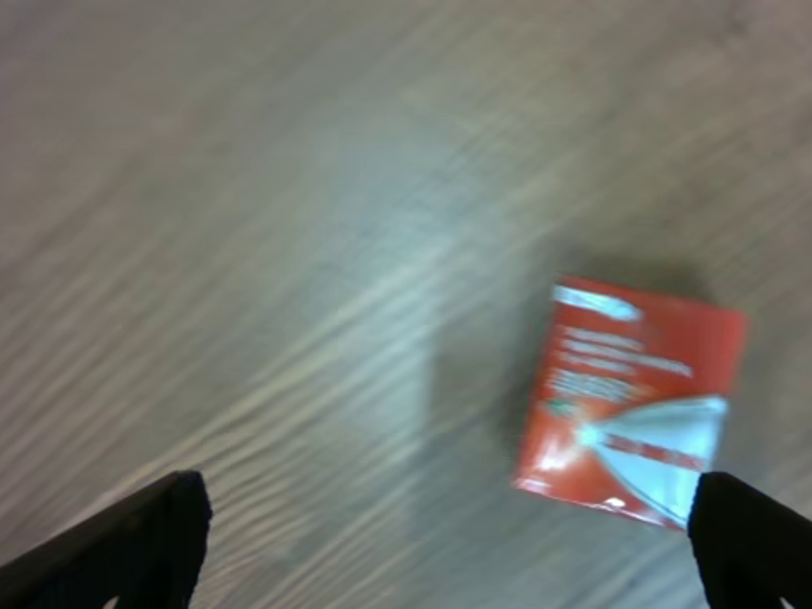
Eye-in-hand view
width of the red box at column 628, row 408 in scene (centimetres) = 7.0
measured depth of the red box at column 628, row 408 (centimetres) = 20.7
